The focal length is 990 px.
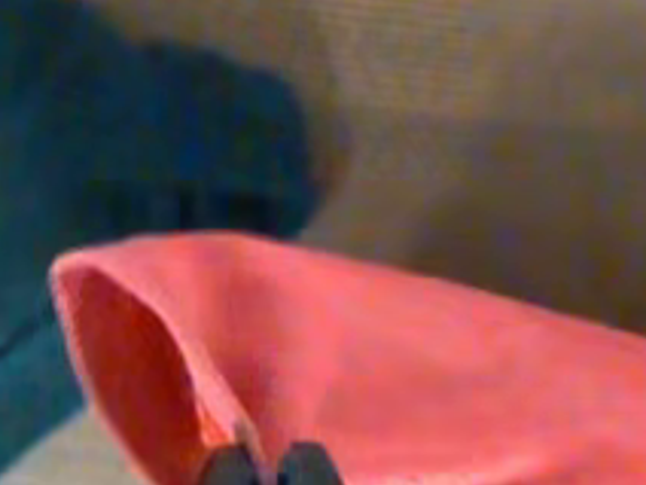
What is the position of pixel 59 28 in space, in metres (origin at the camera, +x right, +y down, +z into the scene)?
(-0.056, -0.045, 0.206)

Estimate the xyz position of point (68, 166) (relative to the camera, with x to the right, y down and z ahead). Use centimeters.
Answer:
(-5.4, -1.6, 20.7)

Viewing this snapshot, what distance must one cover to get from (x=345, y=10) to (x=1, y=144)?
3.27 inches

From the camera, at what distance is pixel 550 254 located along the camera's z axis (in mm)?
231

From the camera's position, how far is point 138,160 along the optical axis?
20.9cm

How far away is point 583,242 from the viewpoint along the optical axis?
0.757 feet

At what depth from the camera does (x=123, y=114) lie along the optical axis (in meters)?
0.206

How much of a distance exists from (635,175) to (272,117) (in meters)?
0.084

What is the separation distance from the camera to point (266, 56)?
0.228 meters

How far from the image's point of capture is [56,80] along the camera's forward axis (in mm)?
203

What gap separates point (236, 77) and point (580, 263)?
0.090m

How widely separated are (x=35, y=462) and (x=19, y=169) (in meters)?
0.076

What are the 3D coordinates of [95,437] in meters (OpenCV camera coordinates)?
(-0.054, 0.046, 0.237)

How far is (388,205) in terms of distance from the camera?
231 mm

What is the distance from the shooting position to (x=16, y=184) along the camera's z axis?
20.6 cm

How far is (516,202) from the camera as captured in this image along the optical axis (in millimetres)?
230
